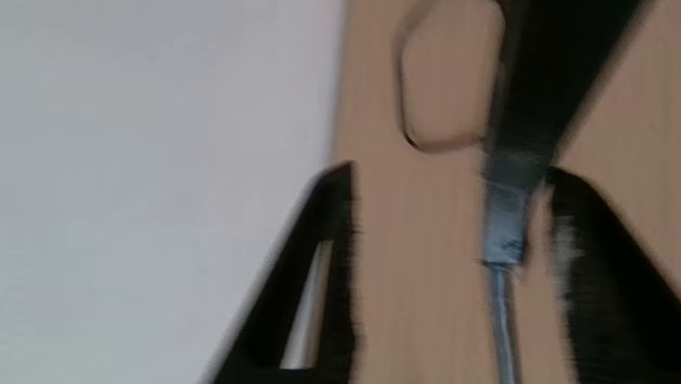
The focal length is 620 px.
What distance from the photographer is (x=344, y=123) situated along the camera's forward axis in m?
0.554

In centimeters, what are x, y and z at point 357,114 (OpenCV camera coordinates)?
(1.6, -6.7, 54.5)

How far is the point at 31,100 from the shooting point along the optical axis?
37.9 centimetres

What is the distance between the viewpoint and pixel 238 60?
48.7cm

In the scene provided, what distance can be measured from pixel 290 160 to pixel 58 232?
0.191 m

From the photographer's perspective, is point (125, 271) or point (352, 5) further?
point (352, 5)

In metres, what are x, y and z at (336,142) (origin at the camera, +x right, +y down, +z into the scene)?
(-0.002, -0.044, 0.557)

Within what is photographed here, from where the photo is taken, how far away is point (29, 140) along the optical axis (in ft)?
1.238

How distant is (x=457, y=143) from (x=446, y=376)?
0.562 feet

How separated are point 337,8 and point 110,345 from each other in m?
0.340

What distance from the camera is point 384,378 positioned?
1.541ft

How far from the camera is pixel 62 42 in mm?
393

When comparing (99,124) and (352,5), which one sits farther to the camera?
(352,5)

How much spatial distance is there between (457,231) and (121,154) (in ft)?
0.770

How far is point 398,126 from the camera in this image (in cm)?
51.0

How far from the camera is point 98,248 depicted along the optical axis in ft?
1.326
